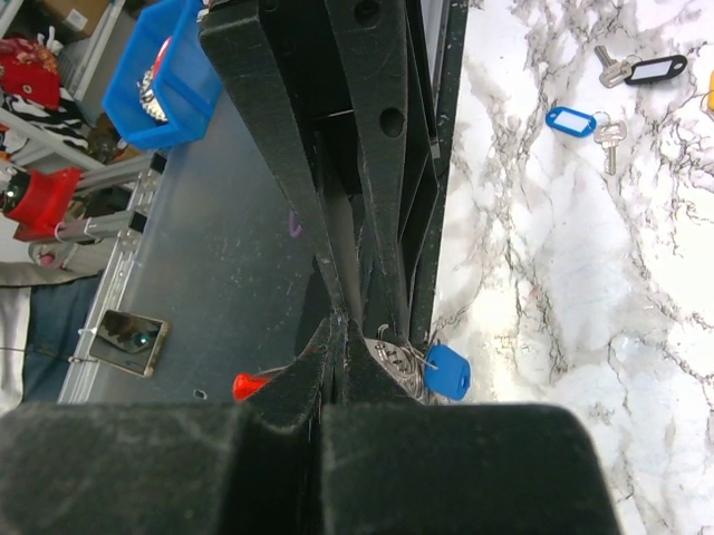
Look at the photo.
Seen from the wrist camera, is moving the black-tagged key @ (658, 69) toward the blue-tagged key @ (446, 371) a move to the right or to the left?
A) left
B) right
A) left
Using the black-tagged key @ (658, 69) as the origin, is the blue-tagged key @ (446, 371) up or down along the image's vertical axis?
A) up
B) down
B) down
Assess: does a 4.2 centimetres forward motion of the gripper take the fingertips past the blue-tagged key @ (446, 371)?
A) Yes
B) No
B) No
